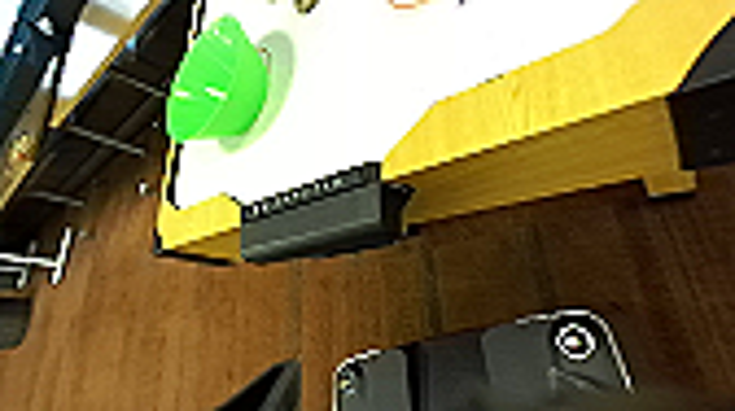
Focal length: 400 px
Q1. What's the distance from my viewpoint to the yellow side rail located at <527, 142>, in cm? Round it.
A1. 30 centimetres

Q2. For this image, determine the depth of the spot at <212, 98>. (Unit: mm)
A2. 689 millimetres

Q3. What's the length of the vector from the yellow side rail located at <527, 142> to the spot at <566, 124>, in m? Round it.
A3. 0.03 metres

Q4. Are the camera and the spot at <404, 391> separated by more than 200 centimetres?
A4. no

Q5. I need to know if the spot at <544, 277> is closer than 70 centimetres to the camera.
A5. no

